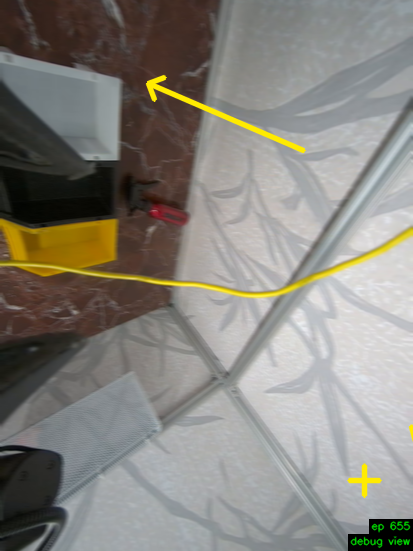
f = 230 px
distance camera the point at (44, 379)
The camera is 0.073 m from the point at (44, 379).
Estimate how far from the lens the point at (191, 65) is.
About 0.414 m from the camera.
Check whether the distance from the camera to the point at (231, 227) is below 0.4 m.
no
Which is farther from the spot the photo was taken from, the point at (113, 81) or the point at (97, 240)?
Probably the point at (97, 240).
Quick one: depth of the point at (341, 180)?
Close to 0.373 m.
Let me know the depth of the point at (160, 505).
Depth: 0.692 m.
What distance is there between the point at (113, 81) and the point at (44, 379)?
I get 0.401 m.
